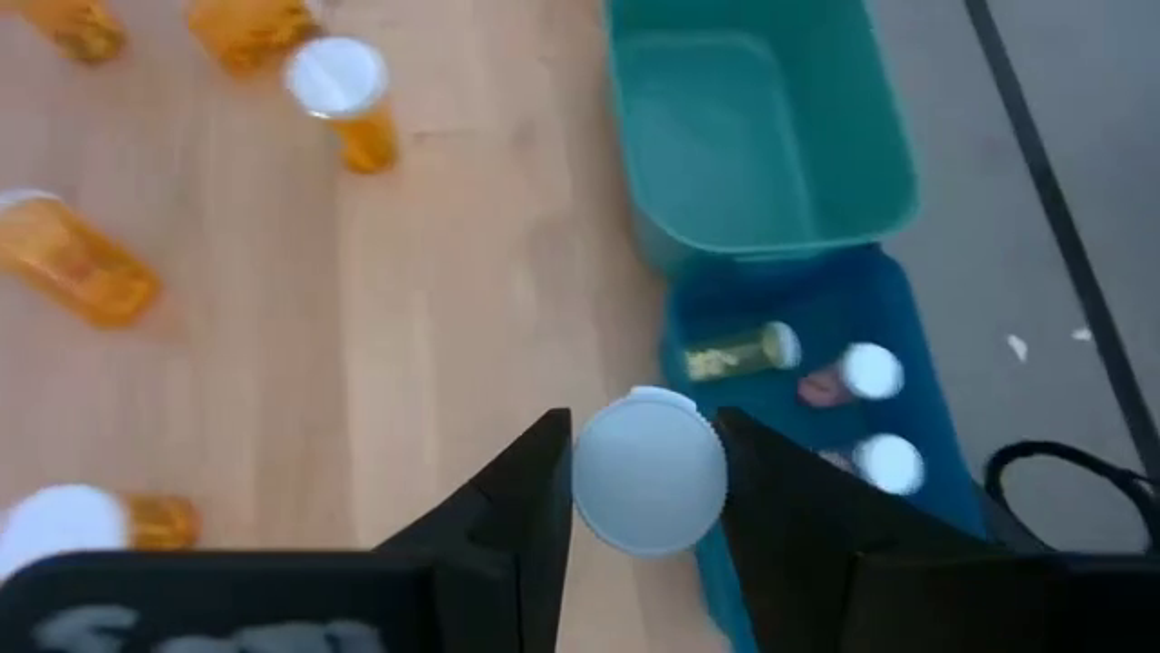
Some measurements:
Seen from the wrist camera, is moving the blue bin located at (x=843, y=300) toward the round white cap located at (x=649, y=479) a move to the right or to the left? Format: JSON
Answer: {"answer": "left"}
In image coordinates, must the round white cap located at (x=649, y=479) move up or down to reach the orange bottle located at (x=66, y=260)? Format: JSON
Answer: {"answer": "up"}
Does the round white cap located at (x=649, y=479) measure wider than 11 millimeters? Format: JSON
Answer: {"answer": true}
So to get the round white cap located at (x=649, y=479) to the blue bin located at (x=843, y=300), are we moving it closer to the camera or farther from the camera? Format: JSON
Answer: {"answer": "farther"}
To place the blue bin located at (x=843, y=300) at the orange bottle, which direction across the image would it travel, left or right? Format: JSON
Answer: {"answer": "left"}
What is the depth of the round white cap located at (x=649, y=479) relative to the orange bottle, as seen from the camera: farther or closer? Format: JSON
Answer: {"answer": "closer"}
